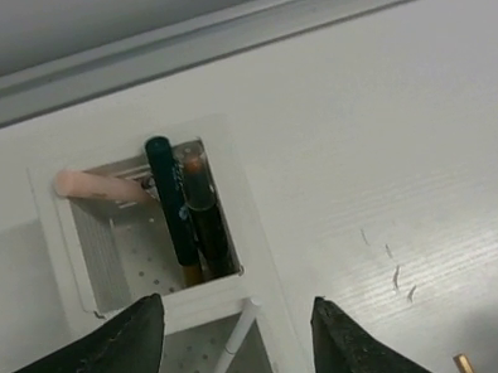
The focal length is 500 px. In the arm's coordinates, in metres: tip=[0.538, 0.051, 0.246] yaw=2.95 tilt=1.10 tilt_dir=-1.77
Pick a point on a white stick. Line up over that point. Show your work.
White stick: pixel (252, 304)
Where the gripper would land: (245, 326)
Offset right in the picture ≈ 0.004 m
Offset up in the picture ≈ 0.011 m
Picture right, in the arm's axes = (cos(yaw), sin(yaw)) = (cos(2.95), sin(2.95)) = (-0.982, 0.190)
Picture up, in the arm's axes = (-sin(yaw), cos(yaw)) = (-0.190, -0.982)
Move = offset right * picture right + offset up * picture up = 0.004 * (-0.982, 0.190) + 0.011 * (-0.190, -0.982) = (-0.006, -0.010) m
New position = tip + move = (0.538, 0.051) + (-0.006, -0.010) = (0.532, 0.041) m
Distance to move = sqrt((-0.006)^2 + (-0.010)^2) = 0.012 m
Lined up before the move (within 0.02 m)? 0.012 < 0.02, so yes
